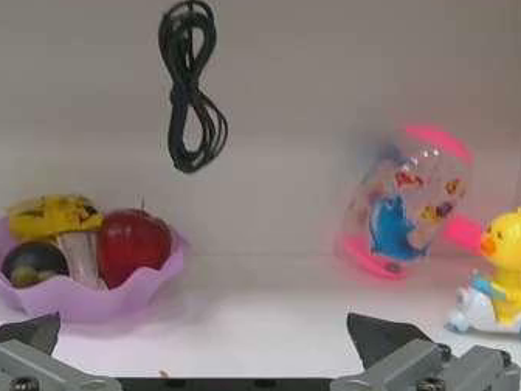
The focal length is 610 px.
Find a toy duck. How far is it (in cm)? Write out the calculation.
Location: (504, 301)
Edges: (498, 331), (520, 206)
Apparent span = √((520 − 498)² + (331 − 206)²) = 127 px
True span ≈ 11.6 cm
Distance = focal length × true span ÷ apparent span = 610 × 11.6 ÷ 127 = 55.7 cm
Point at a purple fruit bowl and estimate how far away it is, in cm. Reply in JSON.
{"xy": [61, 297], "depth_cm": 51.5}
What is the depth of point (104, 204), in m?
0.71
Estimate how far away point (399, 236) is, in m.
0.65
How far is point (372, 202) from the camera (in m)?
0.68
